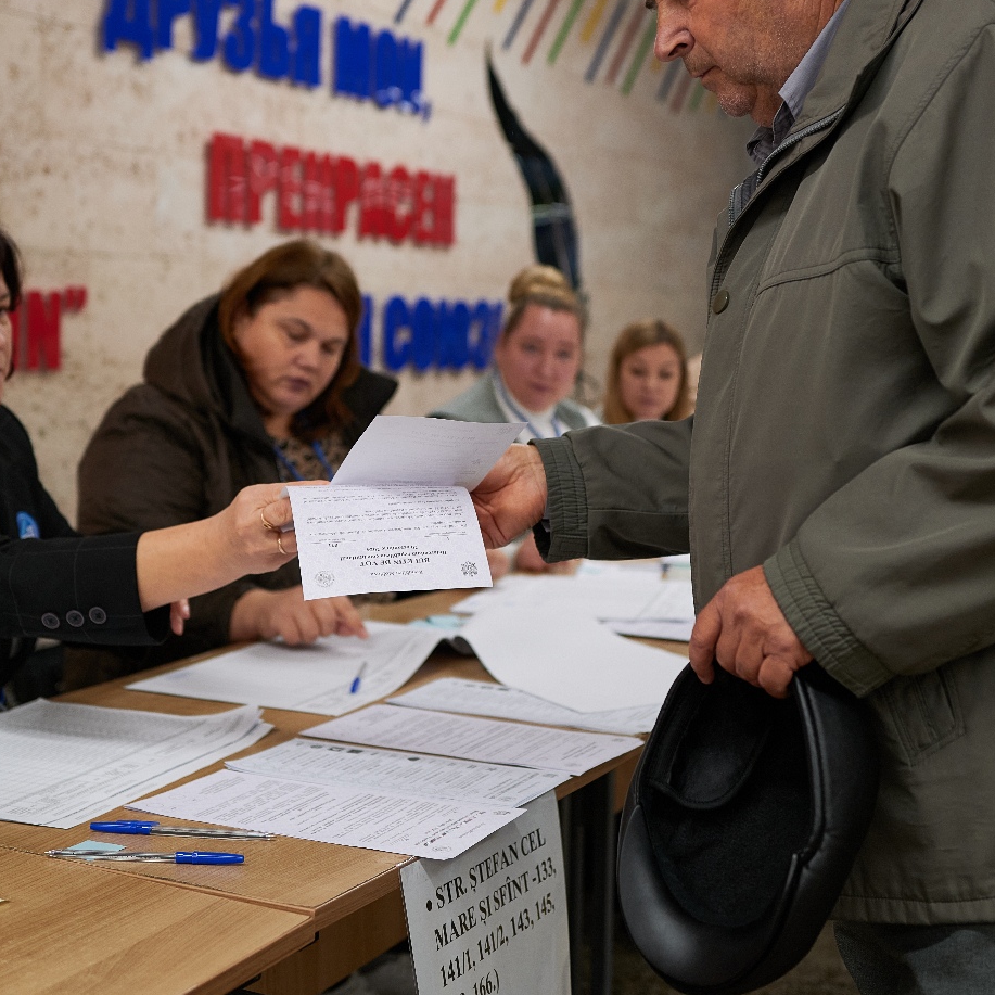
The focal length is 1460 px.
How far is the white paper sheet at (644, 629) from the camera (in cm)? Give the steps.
Edges: (605, 624), (693, 628)
Physical size parallel to the image plane: about 16.2 cm
Size in pixels = sqrt((693 - 605)^2 + (628 - 624)^2) = 88 px
Distance from the camera = focal length * physical size / size in pixels = 1460 * 16.2 / 88 = 268.8 cm
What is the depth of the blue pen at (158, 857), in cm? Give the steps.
Edges: (47, 853), (244, 859)
Physical size parallel to the image plane: about 19.3 cm
Size in pixels = sqrt((244 - 47)^2 + (859 - 853)^2) = 197 px
Distance from the camera = focal length * physical size / size in pixels = 1460 * 19.3 / 197 = 143.0 cm
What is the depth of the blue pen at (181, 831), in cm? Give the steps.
Edges: (88, 825), (270, 834)
Physical size parallel to the image plane: about 18.9 cm
Size in pixels = sqrt((270 - 88)^2 + (834 - 825)^2) = 182 px
Distance from the camera = focal length * physical size / size in pixels = 1460 * 18.9 / 182 = 151.6 cm
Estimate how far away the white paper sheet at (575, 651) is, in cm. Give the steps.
Edges: (464, 624), (665, 696)
Physical size parallel to the image plane: about 35.4 cm
Size in pixels = sqrt((665 - 464)^2 + (696 - 624)^2) = 214 px
Distance from the camera = focal length * physical size / size in pixels = 1460 * 35.4 / 214 = 241.5 cm
